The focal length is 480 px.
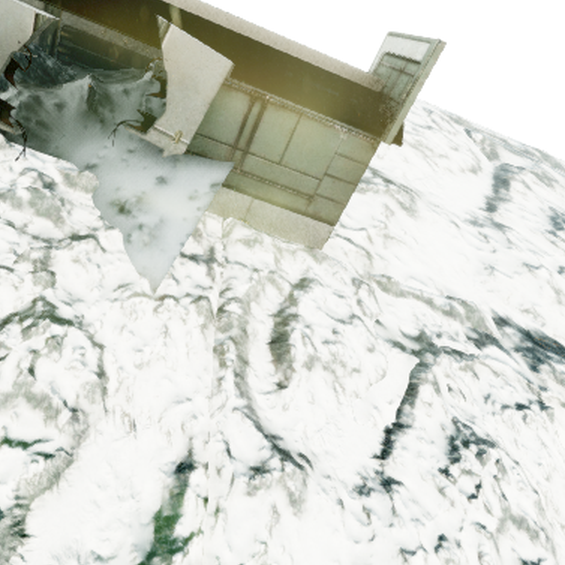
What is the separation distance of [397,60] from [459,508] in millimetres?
8043

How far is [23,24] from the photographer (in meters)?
6.62

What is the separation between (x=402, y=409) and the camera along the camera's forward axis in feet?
25.6

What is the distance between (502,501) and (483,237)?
30.8 feet

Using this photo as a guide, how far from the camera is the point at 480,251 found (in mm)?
14123

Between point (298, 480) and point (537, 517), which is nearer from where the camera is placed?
point (298, 480)

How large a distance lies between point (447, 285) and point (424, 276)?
0.63 meters

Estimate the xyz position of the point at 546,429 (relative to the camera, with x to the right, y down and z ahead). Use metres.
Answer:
(4.39, 2.51, 8.91)

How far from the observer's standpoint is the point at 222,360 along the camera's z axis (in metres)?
6.80

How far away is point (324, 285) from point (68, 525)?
6198mm

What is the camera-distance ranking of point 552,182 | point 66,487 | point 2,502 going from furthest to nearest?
1. point 552,182
2. point 66,487
3. point 2,502

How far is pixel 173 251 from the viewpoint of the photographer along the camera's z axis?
7.62 m

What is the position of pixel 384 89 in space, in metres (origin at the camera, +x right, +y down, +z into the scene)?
(1.95, -3.88, 10.14)

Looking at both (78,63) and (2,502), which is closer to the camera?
(2,502)

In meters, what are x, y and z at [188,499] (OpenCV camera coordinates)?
(-1.04, 2.34, 5.03)

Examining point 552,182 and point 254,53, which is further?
point 552,182

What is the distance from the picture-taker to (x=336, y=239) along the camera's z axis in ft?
36.3

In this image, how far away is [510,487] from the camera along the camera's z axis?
7.35 m

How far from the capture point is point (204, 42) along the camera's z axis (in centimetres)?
870

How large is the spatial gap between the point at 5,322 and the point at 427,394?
21.0ft

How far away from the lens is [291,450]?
616cm

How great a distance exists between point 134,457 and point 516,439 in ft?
20.6

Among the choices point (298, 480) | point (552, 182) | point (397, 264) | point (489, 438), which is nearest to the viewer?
point (298, 480)
